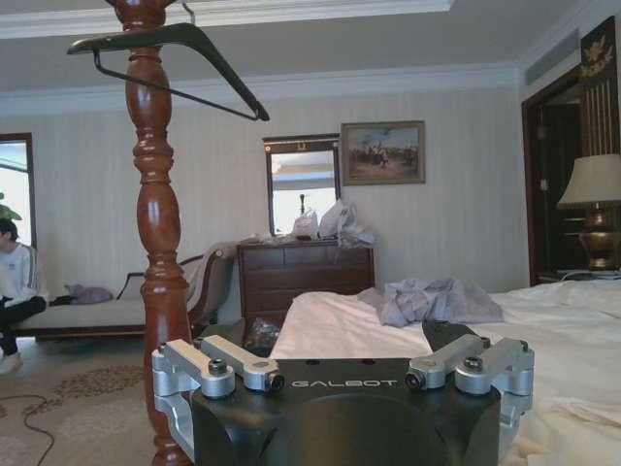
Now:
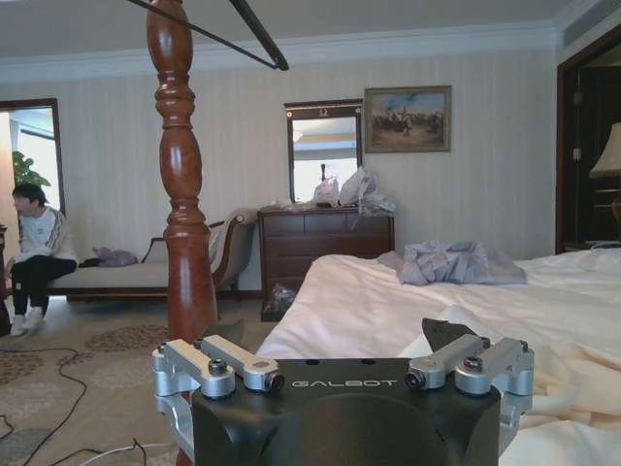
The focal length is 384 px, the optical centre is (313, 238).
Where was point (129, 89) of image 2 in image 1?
[107, 124]
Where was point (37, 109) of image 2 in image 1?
[11, 143]
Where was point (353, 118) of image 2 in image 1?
[331, 152]
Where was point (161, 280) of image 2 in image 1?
[137, 317]
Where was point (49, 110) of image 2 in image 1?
[23, 144]
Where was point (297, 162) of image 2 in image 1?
[276, 193]
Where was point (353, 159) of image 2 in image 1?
[332, 189]
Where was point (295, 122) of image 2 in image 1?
[274, 156]
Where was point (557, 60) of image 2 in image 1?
[520, 98]
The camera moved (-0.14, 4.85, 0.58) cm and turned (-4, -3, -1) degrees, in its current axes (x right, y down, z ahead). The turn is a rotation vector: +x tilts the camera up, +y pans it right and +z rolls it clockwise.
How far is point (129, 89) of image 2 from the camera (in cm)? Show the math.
Match in image 1: (107, 124)
Lens distortion: small
Corrected for the turn = (107, 124) rotated by (4, 3, 1) degrees = (130, 94)
Disparity in y = 94 − 89 = 5 px, too small to triangulate
Estimated depth ≈ 384.5 cm
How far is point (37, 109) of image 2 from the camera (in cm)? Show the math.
Match in image 1: (11, 143)
Lens distortion: small
Corrected for the turn = (11, 143) rotated by (4, 3, 1) degrees = (39, 113)
Disparity in y = 113 − 109 = 4 px, too small to triangulate
Estimated depth ≈ 395.0 cm
